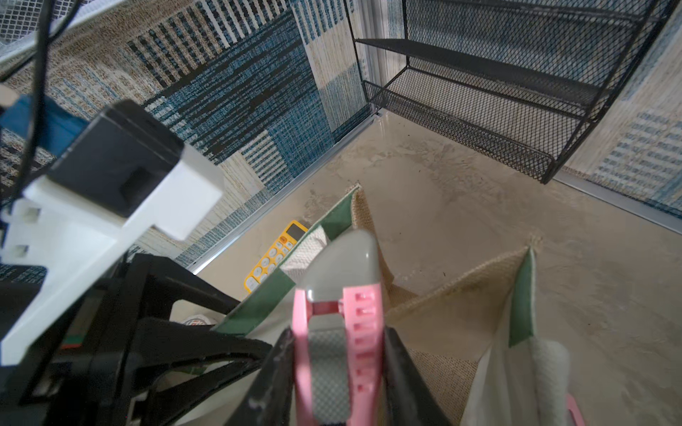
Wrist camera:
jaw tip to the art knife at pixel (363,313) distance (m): 0.019
